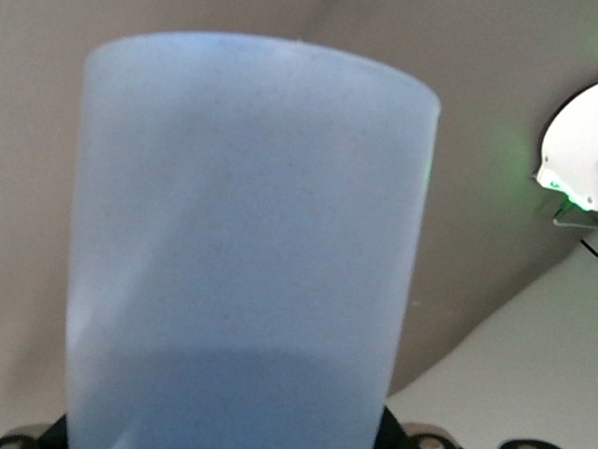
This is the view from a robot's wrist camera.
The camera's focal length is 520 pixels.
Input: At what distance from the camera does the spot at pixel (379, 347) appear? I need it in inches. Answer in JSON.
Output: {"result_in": 3.9}
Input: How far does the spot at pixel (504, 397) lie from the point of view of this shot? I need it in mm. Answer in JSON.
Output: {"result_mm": 889}
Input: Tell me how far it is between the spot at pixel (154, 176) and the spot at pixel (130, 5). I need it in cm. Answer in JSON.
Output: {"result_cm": 43.2}
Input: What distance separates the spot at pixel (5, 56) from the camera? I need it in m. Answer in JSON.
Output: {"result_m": 0.449}
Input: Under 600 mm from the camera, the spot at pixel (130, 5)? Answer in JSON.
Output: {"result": true}
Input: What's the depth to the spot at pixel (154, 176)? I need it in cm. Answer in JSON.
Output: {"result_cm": 8.0}
